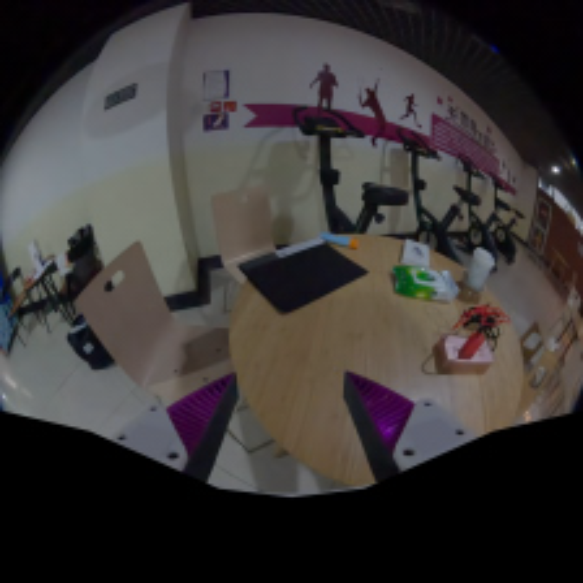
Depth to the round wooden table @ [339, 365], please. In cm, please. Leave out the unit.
42.3
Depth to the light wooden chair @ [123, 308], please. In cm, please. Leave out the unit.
64.7
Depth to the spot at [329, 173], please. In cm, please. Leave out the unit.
146.9
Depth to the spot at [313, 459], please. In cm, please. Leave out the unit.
27.7
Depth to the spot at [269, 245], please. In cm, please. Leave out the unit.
164.4
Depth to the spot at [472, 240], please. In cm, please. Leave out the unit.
243.1
